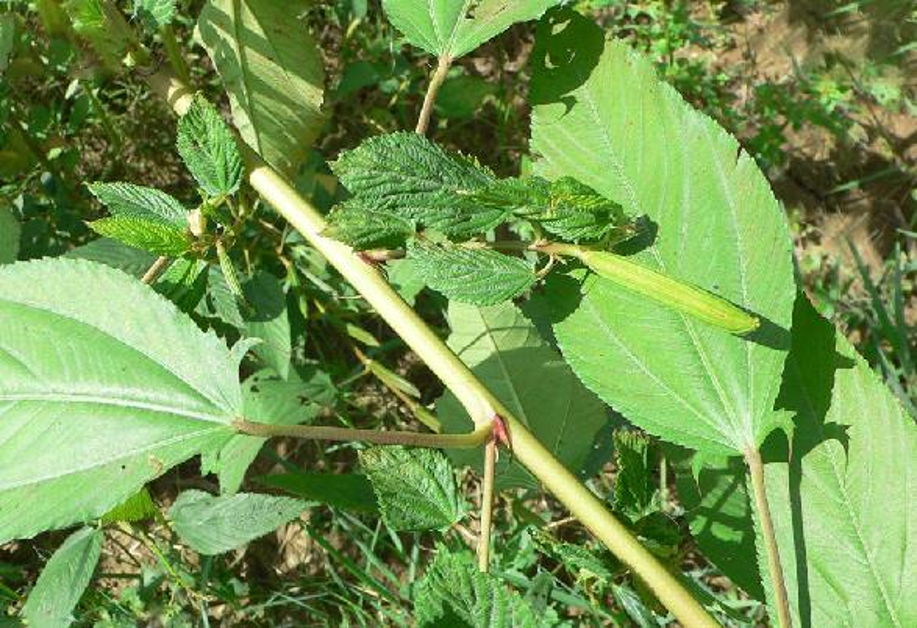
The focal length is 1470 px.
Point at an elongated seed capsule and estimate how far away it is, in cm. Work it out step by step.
Pixel: (670, 291)
Edge pixels: (577, 253), (756, 328)
Span in pixels = √((756 − 577)² + (328 − 253)²) = 194 px
True span ≈ 5.2 cm
Distance from the camera = focal length × true span / span in pixels = 1470 × 5.2 / 194 = 39.4 cm
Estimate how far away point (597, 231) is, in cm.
40.9
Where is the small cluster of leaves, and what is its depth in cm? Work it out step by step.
Pixel: (460, 214)
Edge pixels: (350, 196), (625, 236)
Span in pixels = √((625 − 350)² + (236 − 196)²) = 278 px
True span ≈ 7.8 cm
Distance from the camera = focal length × true span / span in pixels = 1470 × 7.8 / 278 = 41.2 cm
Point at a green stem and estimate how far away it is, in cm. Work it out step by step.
Pixel: (367, 435)
Edge pixels: (233, 425), (486, 441)
Span in pixels = √((486 − 233)² + (441 − 425)²) = 254 px
True span ≈ 6.5 cm
Distance from the camera = focal length × true span / span in pixels = 1470 × 6.5 / 254 = 37.6 cm
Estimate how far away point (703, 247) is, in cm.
42.4
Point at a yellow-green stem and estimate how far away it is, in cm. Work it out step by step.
Pixel: (488, 505)
Edge pixels: (483, 572), (491, 438)
Span in pixels = √((491 − 483)² + (572 − 438)²) = 134 px
True span ≈ 3.5 cm
Distance from the camera = focal length × true span / span in pixels = 1470 × 3.5 / 134 = 38.4 cm
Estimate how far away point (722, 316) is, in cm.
38.8
